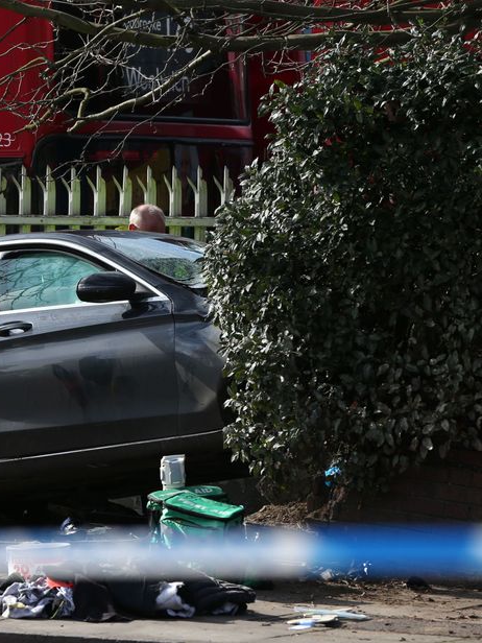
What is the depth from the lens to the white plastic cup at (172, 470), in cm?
1407.0
